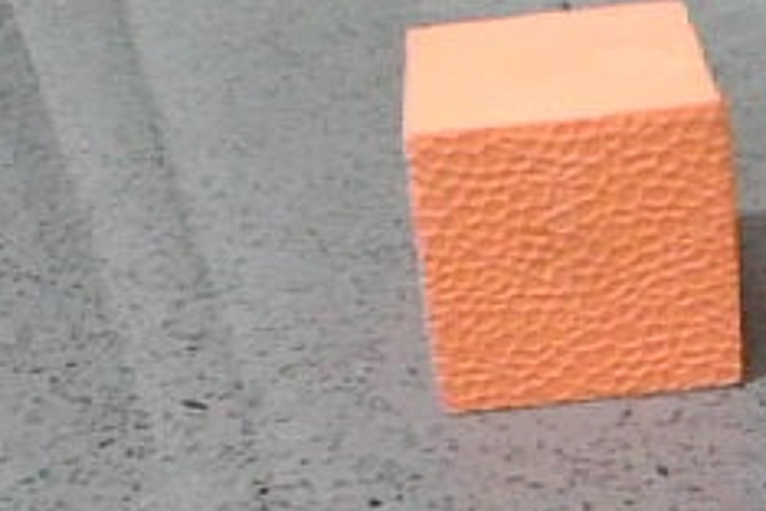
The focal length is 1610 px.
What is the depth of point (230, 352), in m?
0.35
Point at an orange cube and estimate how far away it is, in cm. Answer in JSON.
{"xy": [564, 132], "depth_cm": 28.7}
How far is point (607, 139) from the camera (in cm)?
28.8
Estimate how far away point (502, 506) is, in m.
0.28
